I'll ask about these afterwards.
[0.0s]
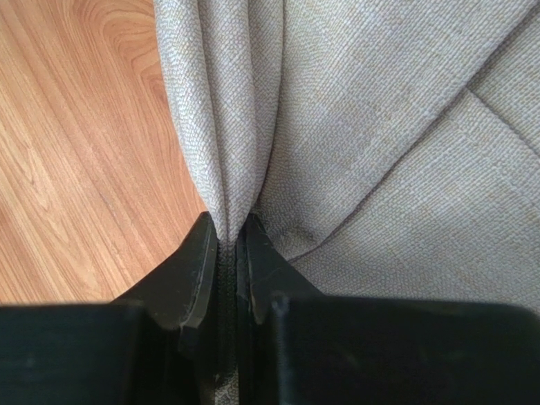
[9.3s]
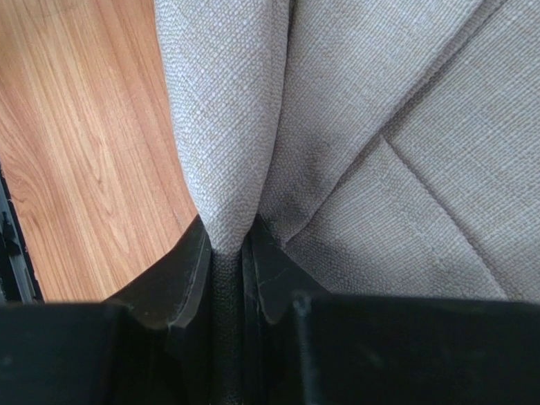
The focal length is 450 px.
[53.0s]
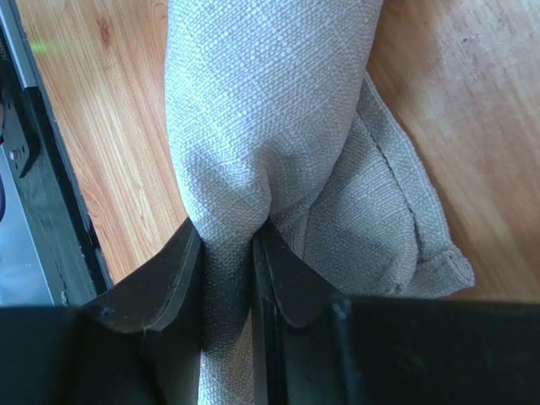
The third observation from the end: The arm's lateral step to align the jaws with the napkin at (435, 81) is 54 mm right.
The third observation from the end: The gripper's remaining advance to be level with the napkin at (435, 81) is 9 mm.
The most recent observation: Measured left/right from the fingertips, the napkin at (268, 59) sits 10 mm right.
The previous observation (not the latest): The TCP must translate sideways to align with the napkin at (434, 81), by 55 mm right.
